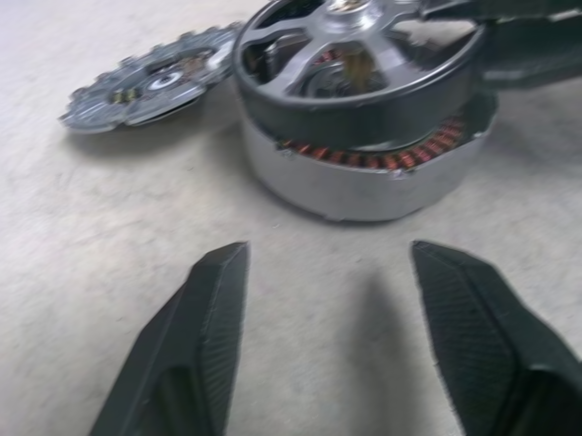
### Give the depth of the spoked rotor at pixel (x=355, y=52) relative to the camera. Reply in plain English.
0.090 m or so.

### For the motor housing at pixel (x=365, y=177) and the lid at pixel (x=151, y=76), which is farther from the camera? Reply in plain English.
It would be the lid.

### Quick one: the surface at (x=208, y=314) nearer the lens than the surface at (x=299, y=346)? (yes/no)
yes

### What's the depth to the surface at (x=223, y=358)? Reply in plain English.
Depth: 0.075 m.

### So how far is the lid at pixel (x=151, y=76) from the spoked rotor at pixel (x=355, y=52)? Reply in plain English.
It's about 0.092 m.

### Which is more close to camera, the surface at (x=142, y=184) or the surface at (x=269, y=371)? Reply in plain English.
The surface at (x=269, y=371) is the nearer one.

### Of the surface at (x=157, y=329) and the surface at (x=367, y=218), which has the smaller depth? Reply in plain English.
The nearer one is the surface at (x=157, y=329).

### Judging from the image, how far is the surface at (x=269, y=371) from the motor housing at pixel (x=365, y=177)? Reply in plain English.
About 0.049 m.

